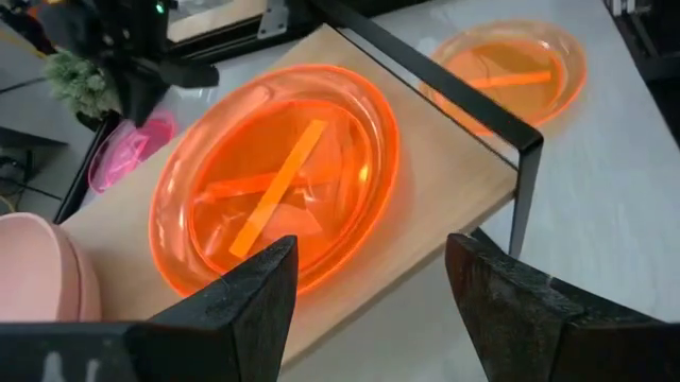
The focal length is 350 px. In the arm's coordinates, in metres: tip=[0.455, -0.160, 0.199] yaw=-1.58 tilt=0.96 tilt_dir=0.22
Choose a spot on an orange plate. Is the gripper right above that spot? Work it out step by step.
Orange plate: at (287, 154)
Spot straight below the gripper: (433, 350)
Error right in the image: about -0.062 m
Error up in the image: about 0.092 m
Image right, in the arm's axes = (cos(yaw), sin(yaw)) = (cos(-1.58), sin(-1.58)) = (-0.009, -1.000)
Image up, in the arm's axes = (-sin(yaw), cos(yaw)) = (1.000, -0.009)
Move = error right * image right + error up * image up = -0.062 * (-0.009, -1.000) + 0.092 * (1.000, -0.009) = (0.093, 0.061) m
New position = tip + move = (0.455, -0.160) + (0.093, 0.061) = (0.548, -0.099) m
Length of the move = sqrt(0.093^2 + 0.061^2) = 0.111 m
Lined up (within 0.02 m)? 0.111 >= 0.02, so no
